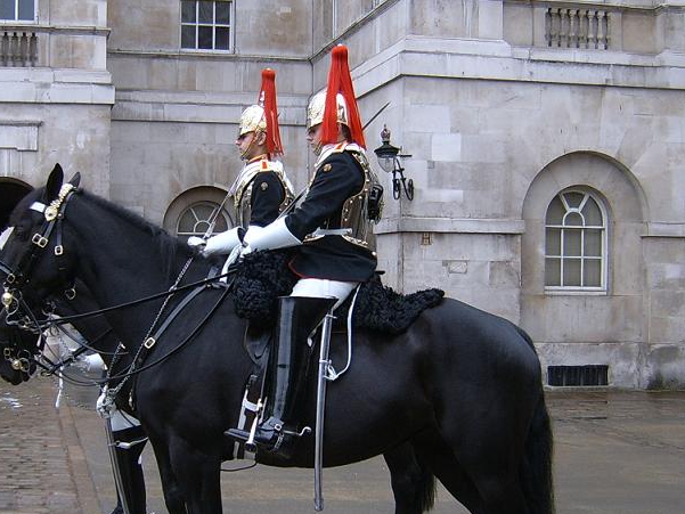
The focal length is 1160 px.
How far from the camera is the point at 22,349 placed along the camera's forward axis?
6172mm

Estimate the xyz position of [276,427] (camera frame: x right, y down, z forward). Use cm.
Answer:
(-31, 82, 549)

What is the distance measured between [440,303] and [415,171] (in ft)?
42.1

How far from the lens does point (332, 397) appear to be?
5.66 meters

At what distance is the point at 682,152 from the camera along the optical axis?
20.1 meters

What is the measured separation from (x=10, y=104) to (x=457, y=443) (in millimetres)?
17408

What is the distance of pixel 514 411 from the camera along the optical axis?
564cm

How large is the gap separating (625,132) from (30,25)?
35.7 feet

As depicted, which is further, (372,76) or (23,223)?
(372,76)

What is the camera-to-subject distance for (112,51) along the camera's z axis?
918 inches

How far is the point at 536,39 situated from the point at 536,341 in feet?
16.4

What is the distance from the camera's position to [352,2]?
71.3 ft

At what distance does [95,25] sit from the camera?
855 inches

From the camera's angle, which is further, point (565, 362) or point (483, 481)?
point (565, 362)

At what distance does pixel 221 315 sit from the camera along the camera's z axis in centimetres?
584

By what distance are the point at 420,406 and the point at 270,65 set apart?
19009 mm

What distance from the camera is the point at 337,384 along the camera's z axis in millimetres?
5657

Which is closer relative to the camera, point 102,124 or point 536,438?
point 536,438

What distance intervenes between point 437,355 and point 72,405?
36.1 feet

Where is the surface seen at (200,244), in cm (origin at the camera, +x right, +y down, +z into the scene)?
(-79, -7, 642)

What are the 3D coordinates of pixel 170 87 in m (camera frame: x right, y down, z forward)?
(-3.52, -3.47, 23.70)
